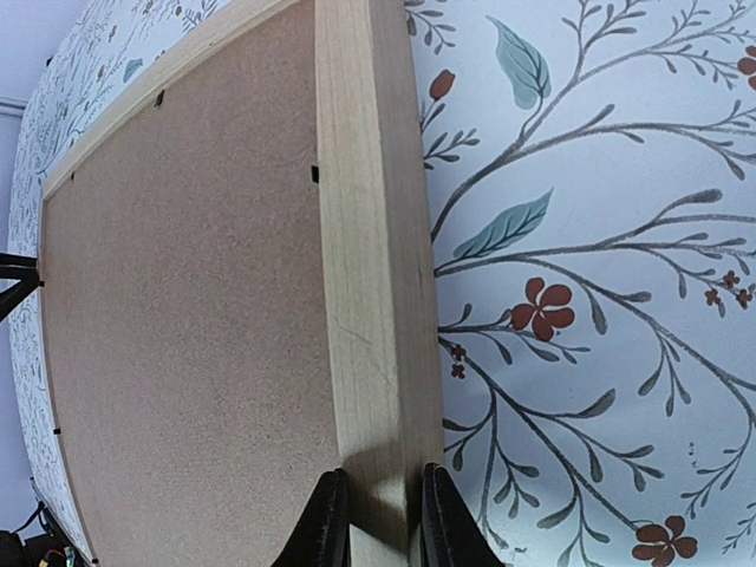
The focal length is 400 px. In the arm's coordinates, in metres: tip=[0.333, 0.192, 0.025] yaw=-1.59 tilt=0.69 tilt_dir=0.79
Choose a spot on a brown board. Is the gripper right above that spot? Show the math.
Brown board: pixel (184, 304)
Spot straight below the gripper: (385, 487)
Offset right in the image ~ -0.091 m
Offset up in the image ~ 0.046 m
Image right, in the arm's axes = (cos(yaw), sin(yaw)) = (cos(-1.59), sin(-1.59)) = (-0.019, -1.000)
Image up, in the arm's axes = (-sin(yaw), cos(yaw)) = (1.000, -0.019)
Move = offset right * image right + offset up * image up = -0.091 * (-0.019, -1.000) + 0.046 * (1.000, -0.019) = (0.048, 0.090) m
New position = tip + move = (0.333, 0.192) + (0.048, 0.090) = (0.381, 0.282) m
Distance to move = sqrt(0.048**2 + 0.090**2) = 0.102 m
Lined up (within 0.02 m)? 0.102 >= 0.02, so no
